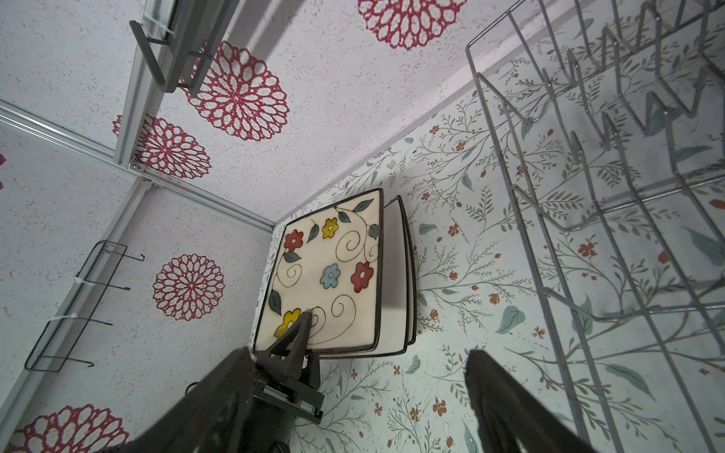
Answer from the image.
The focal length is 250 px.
Input: Which is nearer in depth, the point at (x=577, y=65) or the point at (x=193, y=339)?
(A) the point at (x=193, y=339)
(B) the point at (x=577, y=65)
Output: (B)
Input: Check the photo: how much farther is the point at (x=326, y=197) than the point at (x=590, y=22)?
(A) 55.9 cm
(B) 33.8 cm
Output: (B)
Input: What's the depth to the point at (x=235, y=81)?
(A) 25.3 cm
(B) 49.4 cm
Output: (B)
Input: Give an estimate of the distance between the point at (x=193, y=339) and the point at (x=298, y=164).
(A) 23.7 cm
(B) 110.5 cm
(C) 51.1 cm
Output: (C)
